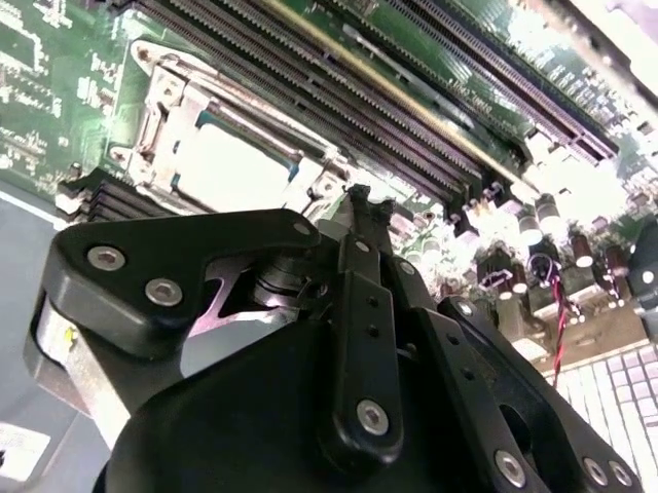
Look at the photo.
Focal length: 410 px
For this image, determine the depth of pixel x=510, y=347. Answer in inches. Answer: 4.3
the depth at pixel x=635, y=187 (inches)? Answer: 5.8
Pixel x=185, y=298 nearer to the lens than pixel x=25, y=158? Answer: Yes.
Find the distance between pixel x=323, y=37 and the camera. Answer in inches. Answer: 3.9
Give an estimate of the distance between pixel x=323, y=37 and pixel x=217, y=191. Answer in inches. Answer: 3.7
